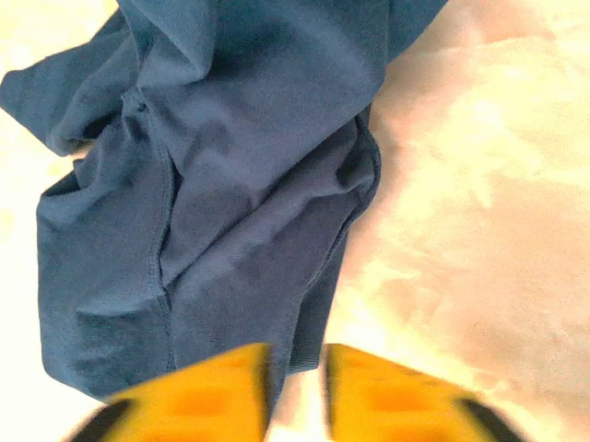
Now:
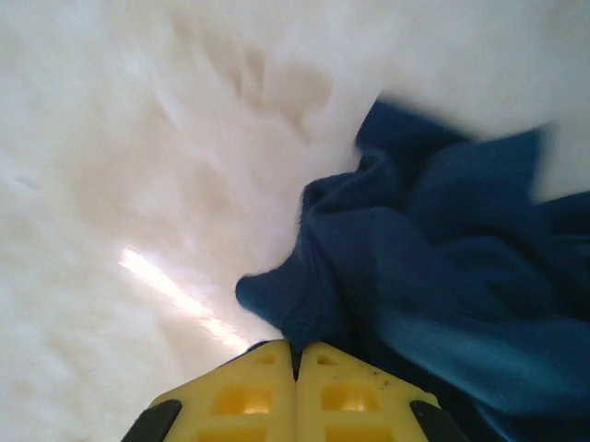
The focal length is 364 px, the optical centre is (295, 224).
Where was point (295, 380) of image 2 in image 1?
on the gripper
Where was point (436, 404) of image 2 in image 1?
on the gripper
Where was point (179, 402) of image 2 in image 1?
on the gripper
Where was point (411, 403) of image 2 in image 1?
on the gripper
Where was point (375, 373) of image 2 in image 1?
on the gripper
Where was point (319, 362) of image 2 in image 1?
on the gripper
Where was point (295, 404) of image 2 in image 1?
on the gripper
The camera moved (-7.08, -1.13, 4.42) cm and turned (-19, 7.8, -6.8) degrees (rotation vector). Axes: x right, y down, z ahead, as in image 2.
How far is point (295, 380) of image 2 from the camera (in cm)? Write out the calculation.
Same point in image 1: it moves with the camera, so can't triangulate
Depth ≈ 7.1 cm
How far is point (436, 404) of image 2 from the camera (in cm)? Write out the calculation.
Same point in image 1: it moves with the camera, so can't triangulate
Depth ≈ 6.2 cm
